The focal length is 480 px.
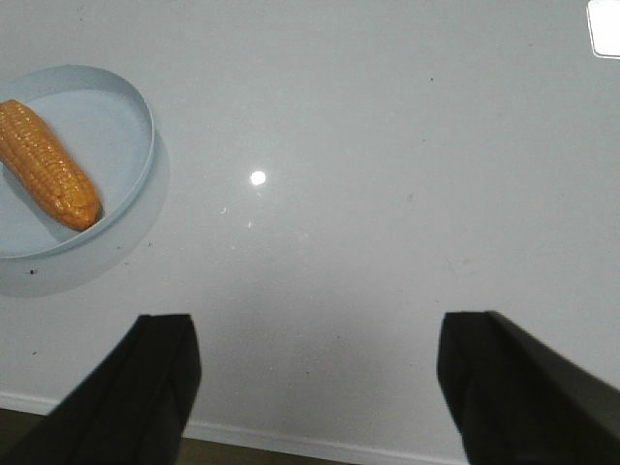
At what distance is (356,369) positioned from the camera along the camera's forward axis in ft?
1.01

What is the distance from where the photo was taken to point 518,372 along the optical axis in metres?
0.09

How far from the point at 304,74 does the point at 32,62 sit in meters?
0.26

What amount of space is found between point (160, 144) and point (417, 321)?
0.820 feet

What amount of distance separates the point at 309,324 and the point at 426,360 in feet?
0.26

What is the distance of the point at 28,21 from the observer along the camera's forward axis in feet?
1.59

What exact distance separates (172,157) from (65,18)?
0.22 metres

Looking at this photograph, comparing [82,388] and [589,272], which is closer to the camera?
[82,388]

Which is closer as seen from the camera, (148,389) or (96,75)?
(148,389)

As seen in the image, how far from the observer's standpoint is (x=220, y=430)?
297 mm

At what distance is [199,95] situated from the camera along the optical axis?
0.42 metres

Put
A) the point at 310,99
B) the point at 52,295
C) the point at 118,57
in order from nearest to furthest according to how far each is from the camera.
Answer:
the point at 52,295
the point at 310,99
the point at 118,57

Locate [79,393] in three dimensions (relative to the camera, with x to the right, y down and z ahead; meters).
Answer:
(-0.038, 0.029, 0.081)

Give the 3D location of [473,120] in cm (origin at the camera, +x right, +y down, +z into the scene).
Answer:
(13.5, -8.2, 39.0)

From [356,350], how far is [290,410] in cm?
5.7

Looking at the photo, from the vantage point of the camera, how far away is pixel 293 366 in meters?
0.31

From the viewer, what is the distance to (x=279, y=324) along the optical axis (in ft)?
1.07

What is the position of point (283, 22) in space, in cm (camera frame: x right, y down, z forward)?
(-2.2, -18.9, 45.8)

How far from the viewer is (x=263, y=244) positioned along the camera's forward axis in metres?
0.35

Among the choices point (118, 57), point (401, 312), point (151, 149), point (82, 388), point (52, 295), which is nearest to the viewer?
point (82, 388)

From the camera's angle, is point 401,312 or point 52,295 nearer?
point 401,312

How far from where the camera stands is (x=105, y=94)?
43.1 cm

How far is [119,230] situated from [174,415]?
30.3 centimetres
